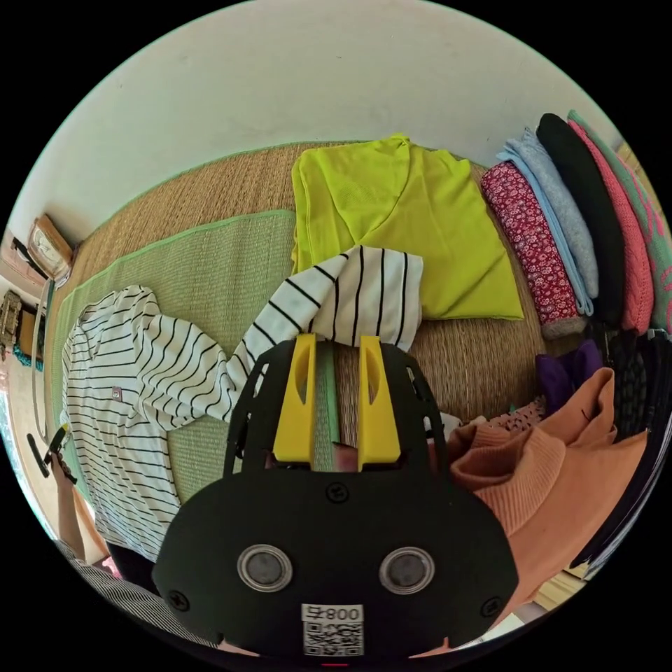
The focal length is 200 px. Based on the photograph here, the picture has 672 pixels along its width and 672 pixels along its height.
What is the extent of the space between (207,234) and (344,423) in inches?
13.69

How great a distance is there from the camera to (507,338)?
0.702 feet

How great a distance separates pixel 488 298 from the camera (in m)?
0.191

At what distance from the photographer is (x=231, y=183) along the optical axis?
27.4 centimetres

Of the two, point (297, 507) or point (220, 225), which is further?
point (220, 225)

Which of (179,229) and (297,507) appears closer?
(297,507)

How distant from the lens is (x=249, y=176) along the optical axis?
10.79 inches

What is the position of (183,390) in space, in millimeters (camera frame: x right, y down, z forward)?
(-193, 62, 194)

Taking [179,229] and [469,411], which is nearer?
[469,411]

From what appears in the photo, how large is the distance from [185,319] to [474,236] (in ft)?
1.338

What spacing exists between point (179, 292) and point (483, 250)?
1.416 feet

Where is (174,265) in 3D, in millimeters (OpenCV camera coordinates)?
(-274, -125, 245)

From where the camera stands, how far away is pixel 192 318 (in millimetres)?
226

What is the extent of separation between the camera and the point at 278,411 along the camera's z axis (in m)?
0.071

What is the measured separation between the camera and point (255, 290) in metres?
0.226

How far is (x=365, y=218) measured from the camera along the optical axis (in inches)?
7.85

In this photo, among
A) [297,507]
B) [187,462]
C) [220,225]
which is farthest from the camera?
[220,225]

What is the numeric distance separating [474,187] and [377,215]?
0.215 metres

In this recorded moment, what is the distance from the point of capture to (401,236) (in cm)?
19.5

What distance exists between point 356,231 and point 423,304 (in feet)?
0.357

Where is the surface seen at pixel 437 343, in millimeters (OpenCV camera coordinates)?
(119, 3, 217)

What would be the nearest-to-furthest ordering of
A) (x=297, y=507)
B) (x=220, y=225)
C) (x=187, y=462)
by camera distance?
(x=297, y=507) < (x=187, y=462) < (x=220, y=225)

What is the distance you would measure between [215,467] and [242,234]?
32.4cm
